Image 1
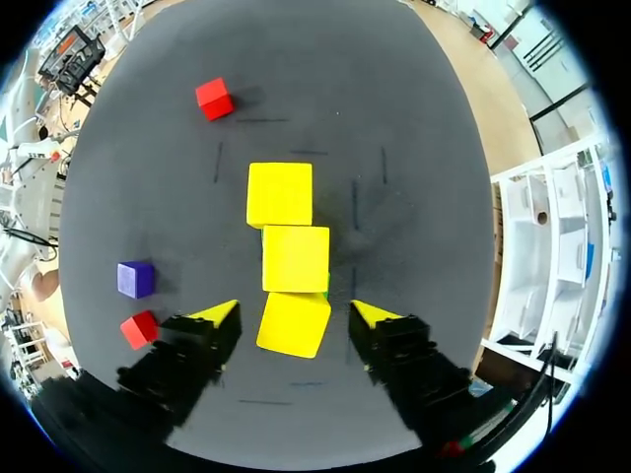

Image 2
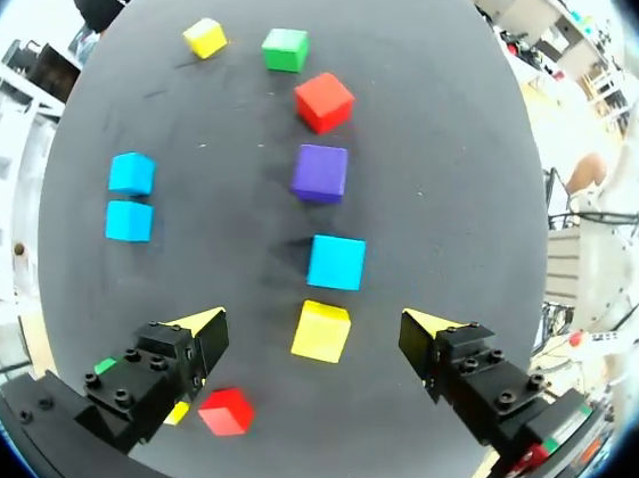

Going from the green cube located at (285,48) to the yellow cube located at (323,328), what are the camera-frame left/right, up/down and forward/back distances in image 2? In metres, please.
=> 0.028 meters to the right, 0.202 meters down, 0.019 meters back.
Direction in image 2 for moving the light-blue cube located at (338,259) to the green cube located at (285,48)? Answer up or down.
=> Up.
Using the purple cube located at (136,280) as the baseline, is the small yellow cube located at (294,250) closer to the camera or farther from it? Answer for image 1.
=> Closer.
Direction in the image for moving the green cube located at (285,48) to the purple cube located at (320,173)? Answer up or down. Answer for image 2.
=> Down.
